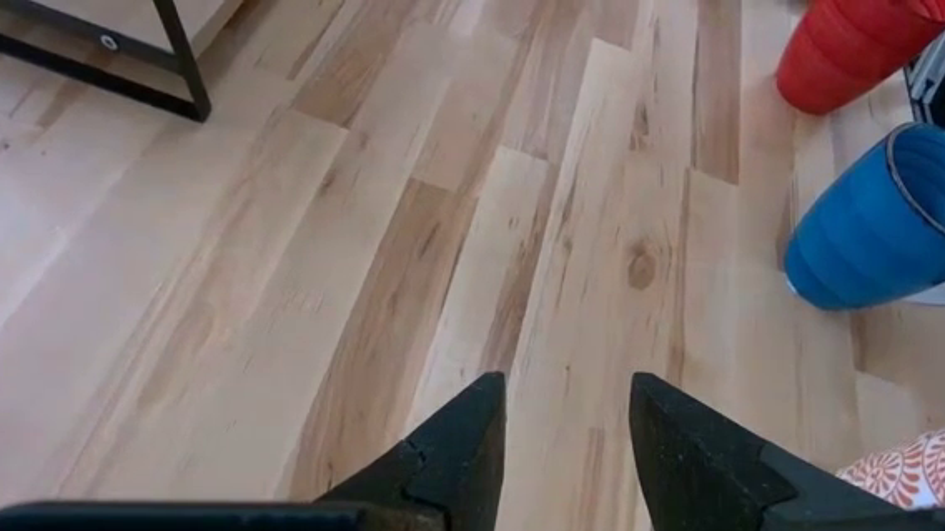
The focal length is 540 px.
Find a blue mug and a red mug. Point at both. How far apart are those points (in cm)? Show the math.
Blue mug: pixel (915, 218), depth ~ 27.5 cm
Red mug: pixel (860, 39), depth ~ 39.3 cm
Offset in the image plane ~ 15.8 cm
Depth offset = 39.3 - 27.5 = 11.8 cm
Straight-line distance = sqrt(offset in the image plane**2 + depth offset**2) = sqrt(15.8**2 + 11.8**2) = 19.7 cm
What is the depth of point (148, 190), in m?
0.276
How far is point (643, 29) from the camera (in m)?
0.451
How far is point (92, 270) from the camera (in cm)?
25.2
